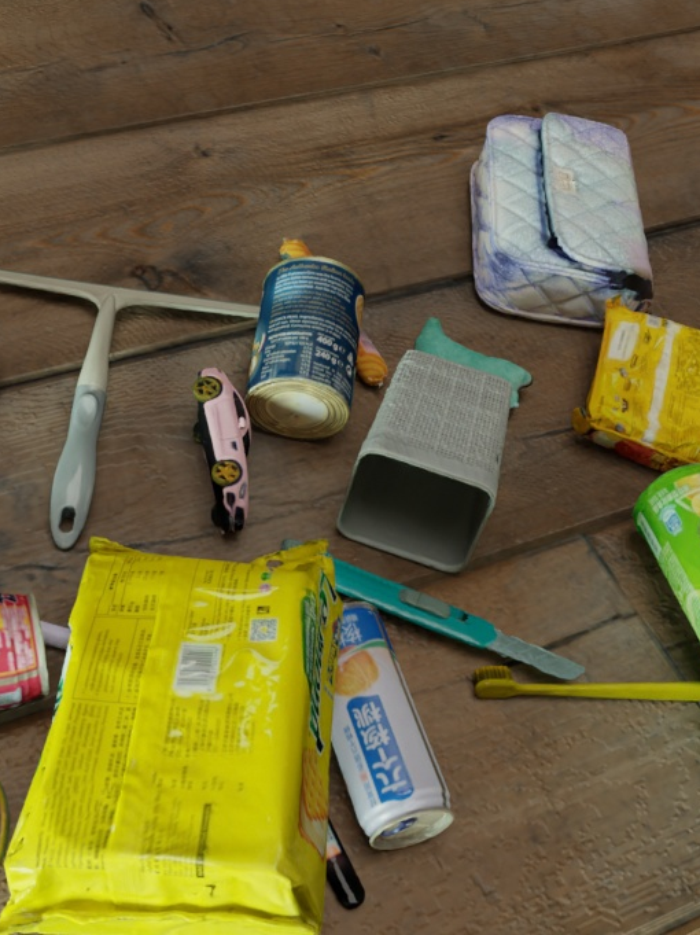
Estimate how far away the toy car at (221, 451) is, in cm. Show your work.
Edge pixels: (219, 369), (223, 534)
Real span ≈ 11.1 cm
Span in the image = sqrt((223 - 219)^2 + (534 - 369)^2) = 165 px
Focal length ≈ 1260 px
Distance from the camera = focal length * real span / span in the image = 1260 * 11.1 / 165 = 84.8 cm
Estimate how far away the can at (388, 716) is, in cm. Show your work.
Edge pixels: (346, 602), (429, 840)
Real span ≈ 14.6 cm
Span in the image = sqrt((429 - 346)^2 + (840 - 602)^2) = 252 px
Distance from the camera = focal length * real span / span in the image = 1260 * 14.6 / 252 = 73.0 cm
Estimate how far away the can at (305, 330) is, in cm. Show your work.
Edge pixels: (323, 257), (292, 439)
Real span ≈ 13.0 cm
Span in the image = sqrt((323 - 292)^2 + (439 - 257)^2) = 185 px
Distance from the camera = focal length * real span / span in the image = 1260 * 13.0 / 185 = 88.5 cm
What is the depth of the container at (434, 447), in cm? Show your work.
Edge pixels: (465, 366), (402, 558)
Real span ≈ 13.5 cm
Span in the image = sqrt((465 - 402)^2 + (558 - 366)^2) = 202 px
Distance from the camera = focal length * real span / span in the image = 1260 * 13.5 / 202 = 84.2 cm
